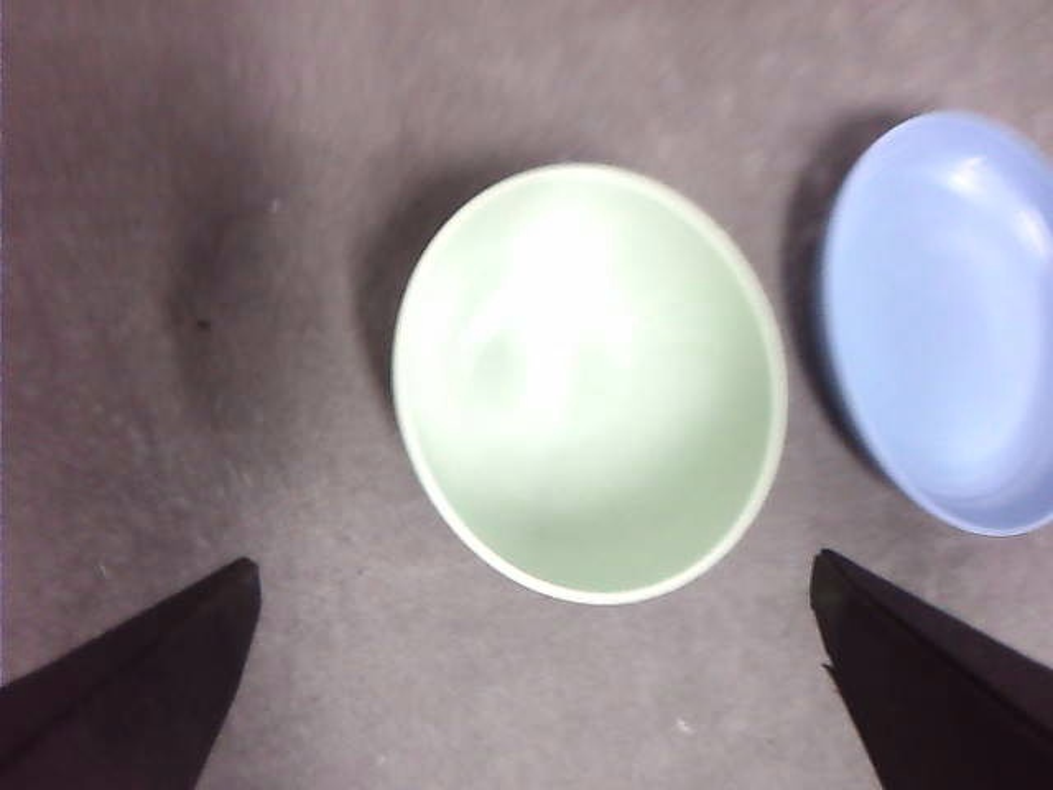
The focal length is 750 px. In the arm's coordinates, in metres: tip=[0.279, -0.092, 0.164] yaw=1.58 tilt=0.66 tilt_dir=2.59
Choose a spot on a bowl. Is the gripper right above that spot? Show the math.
Bowl: at (589, 371)
Going straight down, the gripper lands at: (381, 558)
Gap right in the picture ≈ 0.074 m
Gap up in the picture ≈ 0.069 m
Picture right, in the arm's axes = (cos(yaw), sin(yaw)) = (cos(1.58), sin(1.58)) = (-0.009, 1.000)
Picture up, in the arm's axes = (-sin(yaw), cos(yaw)) = (-1.000, -0.009)
Move = gap right · picture right + gap up · picture up = 0.074 · (-0.009, 1.000) + 0.069 · (-1.000, -0.009) = (-0.070, 0.073) m
Target = tip + move = (0.279, -0.092) + (-0.070, 0.073) = (0.209, -0.019) m
Length of the move = √((-0.070)² + 0.073²) = 0.101 m
Lined up (within 0.02 m)? 0.101 ≥ 0.02, so no
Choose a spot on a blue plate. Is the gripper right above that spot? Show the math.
Blue plate: at (938, 250)
Going straight down, the gripper lands at: (381, 558)
Gap right in the picture ≈ 0.264 m
Gap up in the picture ≈ 0.145 m
Picture right, in the arm's axes = (cos(yaw), sin(yaw)) = (cos(1.58), sin(1.58)) = (-0.009, 1.000)
Picture up, in the arm's axes = (-sin(yaw), cos(yaw)) = (-1.000, -0.009)
Move = gap right · picture right + gap up · picture up = 0.264 · (-0.009, 1.000) + 0.145 · (-1.000, -0.009) = (-0.147, 0.263) m
Target = tip + move = (0.279, -0.092) + (-0.147, 0.263) = (0.132, 0.171) m
Length of the move = √((-0.147)² + 0.263²) = 0.301 m
Lined up (within 0.02 m)? 0.301 ≥ 0.02, so no
